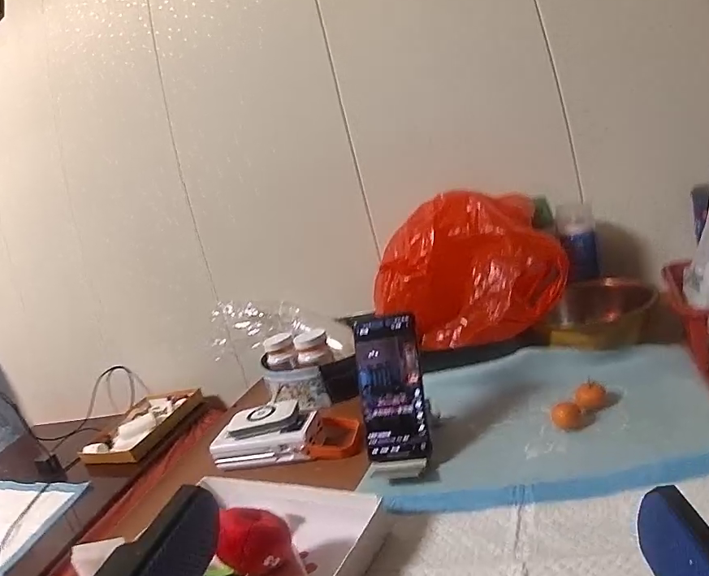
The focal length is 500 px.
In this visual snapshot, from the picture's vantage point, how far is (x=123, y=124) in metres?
1.062

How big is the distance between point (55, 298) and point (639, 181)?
1.483 m

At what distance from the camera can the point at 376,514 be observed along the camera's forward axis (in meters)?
0.400

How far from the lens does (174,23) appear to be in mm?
961

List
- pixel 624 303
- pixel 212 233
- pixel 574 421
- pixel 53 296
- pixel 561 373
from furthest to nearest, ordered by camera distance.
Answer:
pixel 53 296, pixel 212 233, pixel 624 303, pixel 561 373, pixel 574 421

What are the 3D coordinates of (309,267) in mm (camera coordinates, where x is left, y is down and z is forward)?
(91, -41, 1011)

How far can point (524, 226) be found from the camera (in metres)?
0.658

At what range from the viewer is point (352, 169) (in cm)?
93.2

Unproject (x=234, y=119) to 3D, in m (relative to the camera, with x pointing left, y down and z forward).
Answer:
(0.254, -0.348, 0.977)

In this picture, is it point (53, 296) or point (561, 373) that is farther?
point (53, 296)

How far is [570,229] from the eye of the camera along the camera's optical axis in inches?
29.77

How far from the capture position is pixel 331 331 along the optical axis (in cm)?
83.1

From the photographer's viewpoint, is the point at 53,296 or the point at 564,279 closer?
the point at 564,279

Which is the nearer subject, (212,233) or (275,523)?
(275,523)

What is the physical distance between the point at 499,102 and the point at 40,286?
1322mm

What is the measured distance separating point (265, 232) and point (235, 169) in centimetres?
14.8

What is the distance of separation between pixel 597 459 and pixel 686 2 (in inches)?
32.18

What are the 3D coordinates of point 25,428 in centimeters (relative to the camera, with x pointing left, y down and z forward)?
(118.2, 44.4, 143.7)

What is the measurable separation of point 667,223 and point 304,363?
68.2 cm

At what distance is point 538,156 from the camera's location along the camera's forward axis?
822mm

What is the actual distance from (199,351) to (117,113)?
613mm

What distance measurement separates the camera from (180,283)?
1.120 metres

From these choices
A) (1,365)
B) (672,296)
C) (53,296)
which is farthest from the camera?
(1,365)
